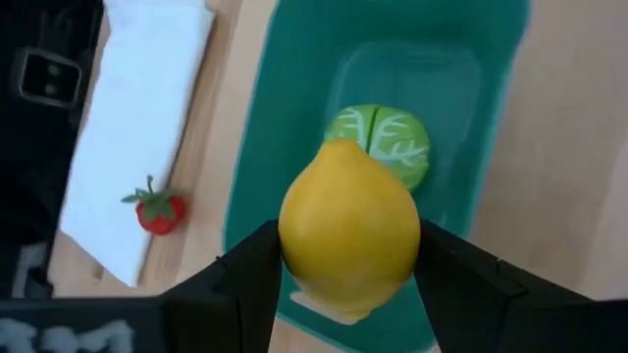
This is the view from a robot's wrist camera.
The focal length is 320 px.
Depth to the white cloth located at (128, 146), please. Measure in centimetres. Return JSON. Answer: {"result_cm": 27.5}
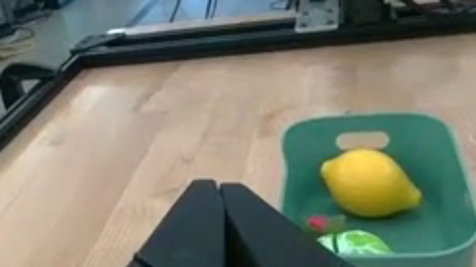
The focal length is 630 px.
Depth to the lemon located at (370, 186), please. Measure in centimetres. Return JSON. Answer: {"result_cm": 38.8}
